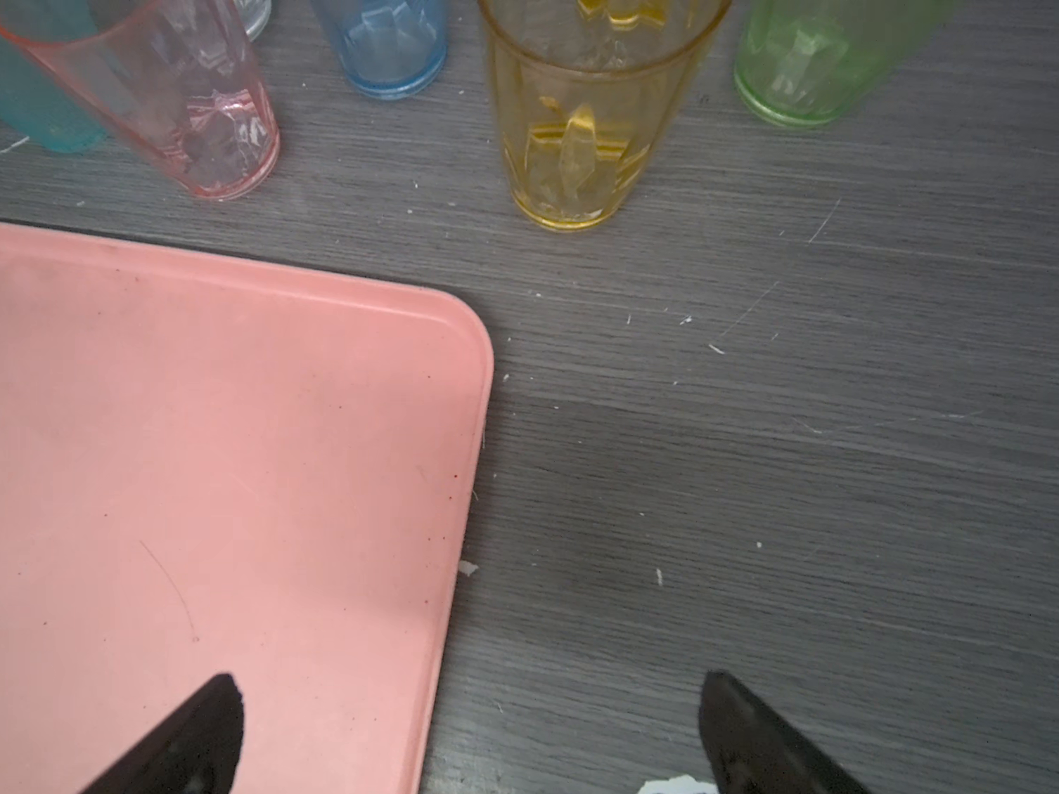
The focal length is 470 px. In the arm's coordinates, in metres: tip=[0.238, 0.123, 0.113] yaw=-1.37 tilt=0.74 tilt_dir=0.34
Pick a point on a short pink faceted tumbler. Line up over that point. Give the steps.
Short pink faceted tumbler: pixel (158, 65)
Where the gripper would land: (504, 624)
Gap right in the image ≈ -0.125 m
Gap up in the image ≈ 0.199 m
Image right, in the arm's axes = (cos(yaw), sin(yaw)) = (cos(-1.37), sin(-1.37)) = (0.199, -0.980)
Image up, in the arm's axes = (-sin(yaw), cos(yaw)) = (0.980, 0.199)
Move = gap right × image right + gap up × image up = -0.125 × (0.199, -0.980) + 0.199 × (0.980, 0.199) = (0.170, 0.162) m
Target = tip + move = (0.238, 0.123) + (0.170, 0.162) = (0.408, 0.285) m
Distance to move = √(0.170² + 0.162²) = 0.235 m
Lined up before moving (within 0.02 m)? 0.235 ≥ 0.02, so no
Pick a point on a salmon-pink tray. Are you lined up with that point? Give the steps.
Salmon-pink tray: pixel (153, 449)
Where the gripper would land: (504, 624)
Gap right in the image ≈ -0.161 m
Gap up in the image ≈ 0.072 m
Image right, in the arm's axes = (cos(yaw), sin(yaw)) = (cos(-1.37), sin(-1.37)) = (0.199, -0.980)
Image up, in the arm's axes = (-sin(yaw), cos(yaw)) = (0.980, 0.199)
Move = gap right × image right + gap up × image up = -0.161 × (0.199, -0.980) + 0.072 × (0.980, 0.199) = (0.039, 0.172) m
Target = tip + move = (0.238, 0.123) + (0.039, 0.172) = (0.277, 0.295) m
Distance to move = √(0.039² + 0.172²) = 0.176 m
Lined up (within 0.02 m)? 0.176 ≥ 0.02, so no
